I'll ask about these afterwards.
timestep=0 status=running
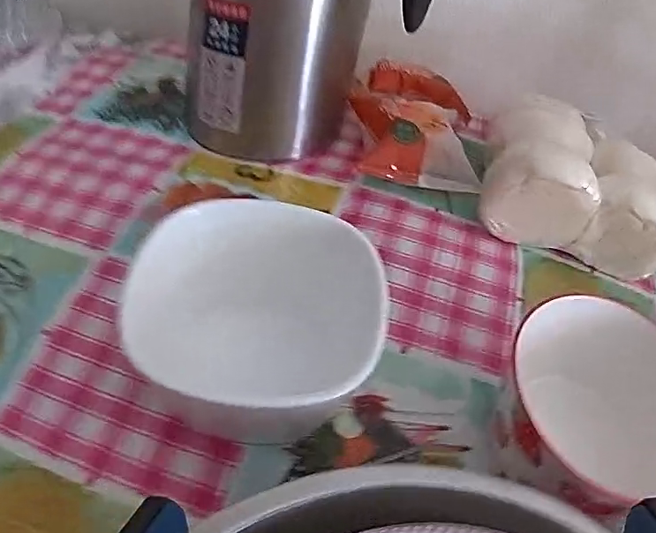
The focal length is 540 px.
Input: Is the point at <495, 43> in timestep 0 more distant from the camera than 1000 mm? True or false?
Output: false
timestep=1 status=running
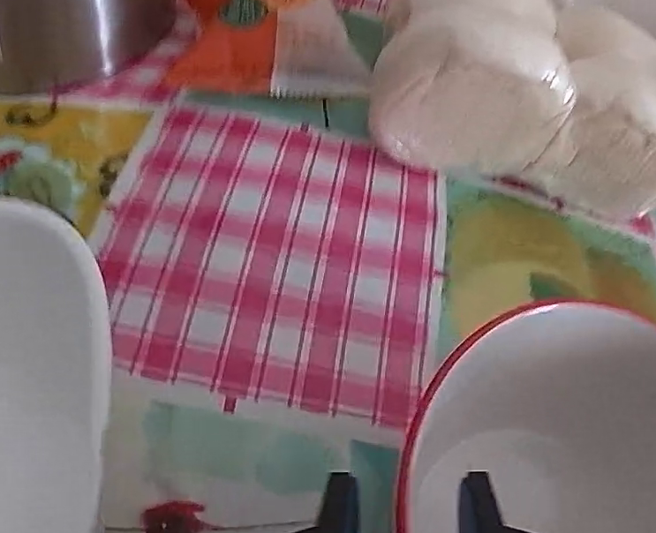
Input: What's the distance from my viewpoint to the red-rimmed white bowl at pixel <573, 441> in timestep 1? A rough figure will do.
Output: 146 mm
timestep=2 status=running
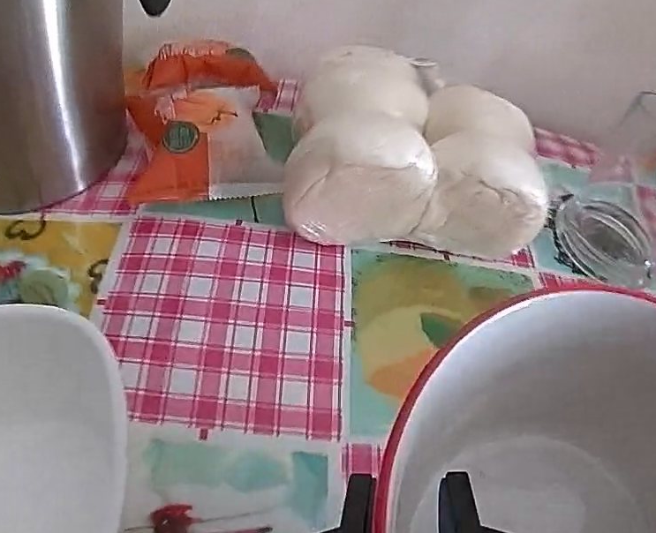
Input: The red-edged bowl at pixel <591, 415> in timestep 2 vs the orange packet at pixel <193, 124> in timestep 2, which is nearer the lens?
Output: the red-edged bowl
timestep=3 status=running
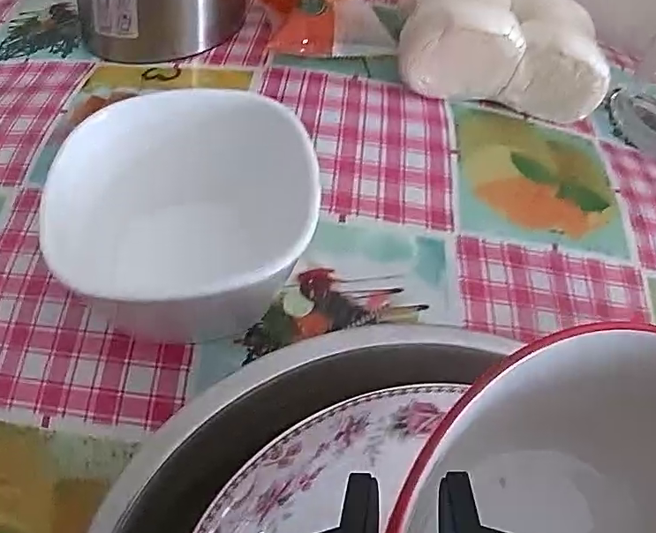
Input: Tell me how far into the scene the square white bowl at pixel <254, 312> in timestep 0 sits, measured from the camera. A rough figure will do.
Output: 289 mm
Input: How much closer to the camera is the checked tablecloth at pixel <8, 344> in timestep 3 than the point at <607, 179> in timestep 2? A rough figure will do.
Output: 82 mm
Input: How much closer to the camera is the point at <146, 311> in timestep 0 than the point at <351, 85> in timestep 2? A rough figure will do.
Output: 68 mm
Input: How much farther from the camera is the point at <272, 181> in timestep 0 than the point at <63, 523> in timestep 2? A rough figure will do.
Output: 187 mm
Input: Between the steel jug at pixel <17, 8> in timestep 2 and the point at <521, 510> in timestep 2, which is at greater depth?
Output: the steel jug at pixel <17, 8> in timestep 2
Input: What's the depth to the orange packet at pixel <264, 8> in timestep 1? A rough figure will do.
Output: 215 mm
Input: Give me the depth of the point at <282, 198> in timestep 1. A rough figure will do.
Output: 207 mm
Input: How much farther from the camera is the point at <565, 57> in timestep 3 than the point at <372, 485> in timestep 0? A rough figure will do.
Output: 142 mm
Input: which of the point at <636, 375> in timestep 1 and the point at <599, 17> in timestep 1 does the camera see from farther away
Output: the point at <599, 17> in timestep 1
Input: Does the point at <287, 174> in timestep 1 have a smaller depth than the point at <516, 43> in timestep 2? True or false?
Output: true
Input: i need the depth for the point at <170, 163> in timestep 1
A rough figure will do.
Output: 212 mm
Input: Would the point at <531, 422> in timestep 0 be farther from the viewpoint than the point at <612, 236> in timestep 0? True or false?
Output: false
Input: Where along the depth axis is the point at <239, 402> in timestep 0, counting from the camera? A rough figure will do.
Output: 185 mm
